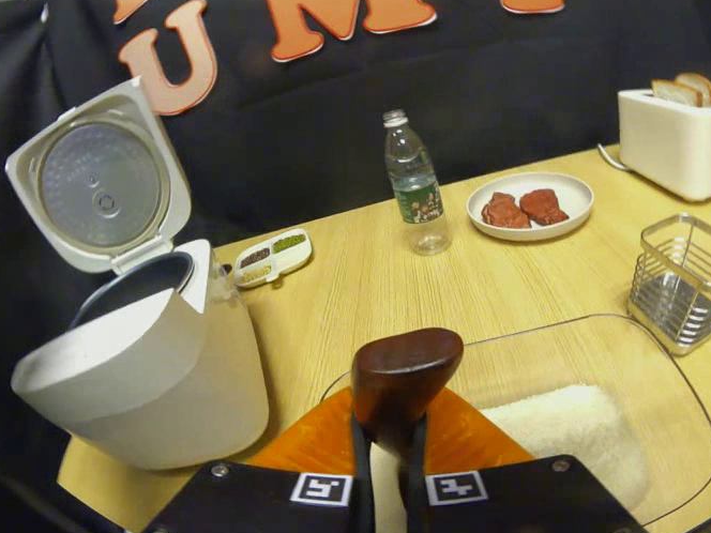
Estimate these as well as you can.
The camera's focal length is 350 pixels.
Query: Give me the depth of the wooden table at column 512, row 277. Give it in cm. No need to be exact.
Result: 38 centimeters.
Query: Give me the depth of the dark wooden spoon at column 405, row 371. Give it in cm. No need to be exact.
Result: 8 centimeters.
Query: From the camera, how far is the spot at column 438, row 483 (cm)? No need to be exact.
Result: 7 centimeters.
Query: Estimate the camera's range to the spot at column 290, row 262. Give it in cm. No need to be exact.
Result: 59 centimeters.
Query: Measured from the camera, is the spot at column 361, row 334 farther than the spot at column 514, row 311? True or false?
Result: True.
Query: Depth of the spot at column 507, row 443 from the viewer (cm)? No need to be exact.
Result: 9 centimeters.
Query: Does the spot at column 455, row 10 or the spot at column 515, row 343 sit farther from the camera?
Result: The spot at column 455, row 10.
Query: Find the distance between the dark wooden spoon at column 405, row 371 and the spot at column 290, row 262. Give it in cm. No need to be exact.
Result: 52 centimeters.
